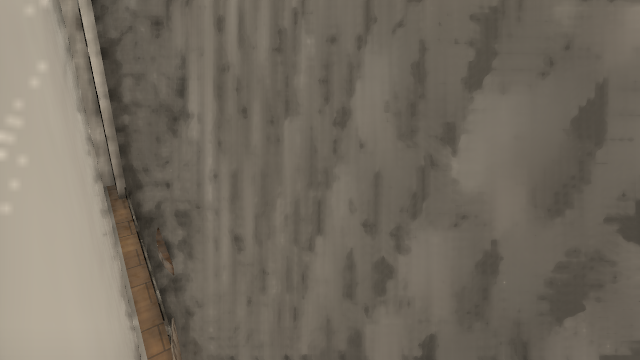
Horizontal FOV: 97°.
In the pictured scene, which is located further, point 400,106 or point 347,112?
point 347,112

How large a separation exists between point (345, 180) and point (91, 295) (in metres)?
0.129

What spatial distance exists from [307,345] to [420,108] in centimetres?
21.0

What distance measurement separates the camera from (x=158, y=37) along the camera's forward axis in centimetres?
44.5

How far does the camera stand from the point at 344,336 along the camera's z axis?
19.0 cm

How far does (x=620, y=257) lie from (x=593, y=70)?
0.167 feet

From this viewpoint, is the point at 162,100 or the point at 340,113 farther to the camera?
the point at 162,100

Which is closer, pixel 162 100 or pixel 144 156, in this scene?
pixel 162 100

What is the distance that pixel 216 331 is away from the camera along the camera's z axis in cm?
50.1

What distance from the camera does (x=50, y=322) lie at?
56mm

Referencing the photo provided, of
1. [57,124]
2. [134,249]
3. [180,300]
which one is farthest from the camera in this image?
[134,249]

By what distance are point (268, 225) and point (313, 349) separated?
10.6cm

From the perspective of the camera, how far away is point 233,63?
24.9cm

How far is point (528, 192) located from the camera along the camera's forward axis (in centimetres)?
9.2

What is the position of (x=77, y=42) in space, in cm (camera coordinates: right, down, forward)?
(-131.4, -74.5, 154.9)

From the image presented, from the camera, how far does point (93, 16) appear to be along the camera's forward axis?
1.396 m

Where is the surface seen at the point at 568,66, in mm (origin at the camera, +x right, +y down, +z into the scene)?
(69, -31, 79)

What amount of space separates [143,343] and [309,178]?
1457mm

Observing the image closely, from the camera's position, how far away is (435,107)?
11.2 cm

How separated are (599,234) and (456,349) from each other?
0.247 ft

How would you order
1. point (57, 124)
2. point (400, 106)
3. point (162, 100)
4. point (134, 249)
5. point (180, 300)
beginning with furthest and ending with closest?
point (134, 249) > point (180, 300) > point (162, 100) > point (57, 124) > point (400, 106)

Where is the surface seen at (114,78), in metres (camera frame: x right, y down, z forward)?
(-0.824, -0.407, 1.146)

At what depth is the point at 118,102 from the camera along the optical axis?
1201mm
